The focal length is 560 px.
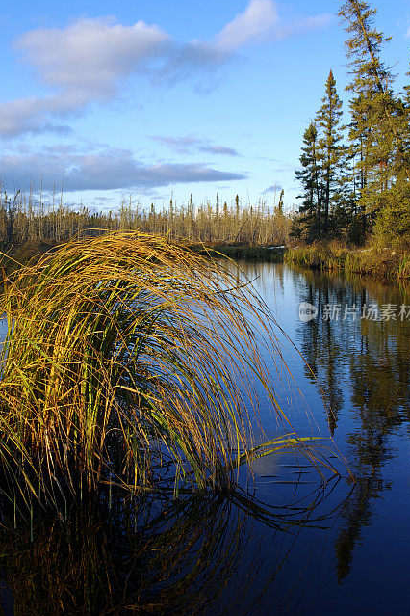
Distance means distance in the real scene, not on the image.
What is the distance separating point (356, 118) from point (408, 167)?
49.4ft

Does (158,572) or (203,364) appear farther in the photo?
(203,364)

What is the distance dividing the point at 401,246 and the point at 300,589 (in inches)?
814

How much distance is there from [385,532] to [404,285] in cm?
1570

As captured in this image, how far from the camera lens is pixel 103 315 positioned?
347 cm

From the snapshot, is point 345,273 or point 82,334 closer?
point 82,334

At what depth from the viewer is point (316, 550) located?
114 inches

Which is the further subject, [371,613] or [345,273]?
[345,273]

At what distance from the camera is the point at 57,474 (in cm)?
341

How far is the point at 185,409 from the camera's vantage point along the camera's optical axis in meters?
3.48

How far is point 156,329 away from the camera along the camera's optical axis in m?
3.62

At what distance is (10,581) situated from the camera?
8.65 feet

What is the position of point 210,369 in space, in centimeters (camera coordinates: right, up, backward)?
(3, -41, -366)

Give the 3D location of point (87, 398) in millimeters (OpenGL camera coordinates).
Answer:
(-713, -547, -3350)

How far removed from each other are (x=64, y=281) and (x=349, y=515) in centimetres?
220

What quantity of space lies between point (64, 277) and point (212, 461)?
57.5 inches

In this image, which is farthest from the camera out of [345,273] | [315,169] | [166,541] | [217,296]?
[315,169]

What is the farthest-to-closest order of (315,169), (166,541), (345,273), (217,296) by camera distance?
(315,169), (345,273), (217,296), (166,541)

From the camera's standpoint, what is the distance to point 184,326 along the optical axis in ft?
11.8

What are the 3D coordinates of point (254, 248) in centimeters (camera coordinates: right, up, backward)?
(389, 469, -4396)

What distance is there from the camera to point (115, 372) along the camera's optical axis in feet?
11.3

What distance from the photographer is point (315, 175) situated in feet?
131

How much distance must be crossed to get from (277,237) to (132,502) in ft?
193
